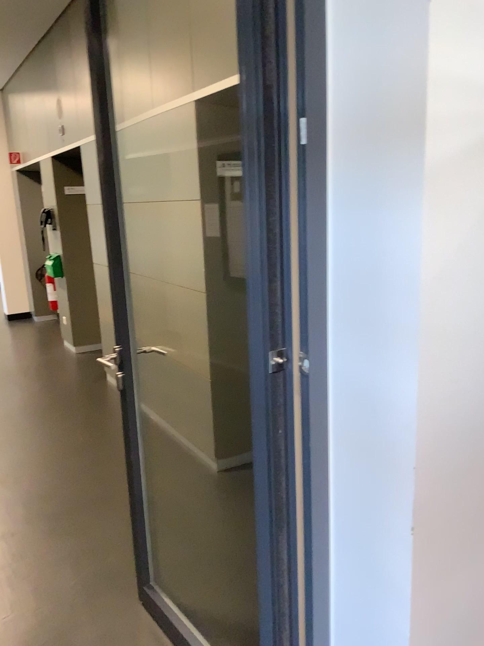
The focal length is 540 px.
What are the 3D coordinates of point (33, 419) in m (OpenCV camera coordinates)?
(-1.58, 0.78, 4.06)

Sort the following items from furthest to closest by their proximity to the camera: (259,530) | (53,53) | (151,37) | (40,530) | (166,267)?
1. (53,53)
2. (166,267)
3. (151,37)
4. (40,530)
5. (259,530)

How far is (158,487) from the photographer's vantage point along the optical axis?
10.0 ft

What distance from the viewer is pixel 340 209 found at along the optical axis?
111 centimetres

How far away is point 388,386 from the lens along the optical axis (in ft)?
3.49

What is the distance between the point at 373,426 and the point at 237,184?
1.92 meters

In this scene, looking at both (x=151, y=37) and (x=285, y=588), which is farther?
(x=151, y=37)

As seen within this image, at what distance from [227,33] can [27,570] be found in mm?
2567

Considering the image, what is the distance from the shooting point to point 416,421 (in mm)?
1012

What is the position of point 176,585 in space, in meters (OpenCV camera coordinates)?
(-0.27, 1.13, 2.26)

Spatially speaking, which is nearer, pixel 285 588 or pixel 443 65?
pixel 443 65

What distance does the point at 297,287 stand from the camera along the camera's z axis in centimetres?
117

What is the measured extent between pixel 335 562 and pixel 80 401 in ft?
11.4

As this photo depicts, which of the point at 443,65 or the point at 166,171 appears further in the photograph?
the point at 166,171

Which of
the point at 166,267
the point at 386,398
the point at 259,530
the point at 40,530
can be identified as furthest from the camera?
the point at 166,267

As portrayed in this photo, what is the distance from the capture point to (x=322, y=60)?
105 cm

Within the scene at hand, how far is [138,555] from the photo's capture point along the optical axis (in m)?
2.27

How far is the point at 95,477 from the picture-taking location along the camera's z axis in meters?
3.20

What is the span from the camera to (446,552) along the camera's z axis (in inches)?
45.1

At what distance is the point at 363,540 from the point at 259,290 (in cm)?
61

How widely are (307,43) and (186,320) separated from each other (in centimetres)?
240

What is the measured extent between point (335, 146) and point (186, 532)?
2.13m

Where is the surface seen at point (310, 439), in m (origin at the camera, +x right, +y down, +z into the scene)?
(0.16, 0.29, 1.24)
